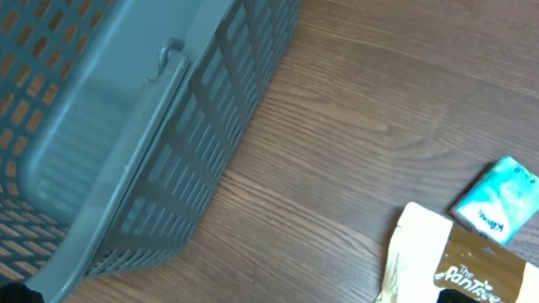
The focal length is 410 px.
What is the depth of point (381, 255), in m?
0.412
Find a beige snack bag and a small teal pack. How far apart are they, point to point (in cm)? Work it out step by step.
Beige snack bag: pixel (441, 258), depth ≈ 35.8 cm
Small teal pack: pixel (509, 194), depth ≈ 37.7 cm
Offset across the image ≈ 9.2 cm
Depth offset = 37.7 - 35.8 = 1.9 cm
Total distance = √(offset across the image² + depth offset²) = √(9.2² + 1.9²) = 9.4 cm
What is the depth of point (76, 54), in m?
0.498
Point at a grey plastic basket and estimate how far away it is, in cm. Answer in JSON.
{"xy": [53, 62], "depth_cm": 47.3}
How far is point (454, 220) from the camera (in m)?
0.402
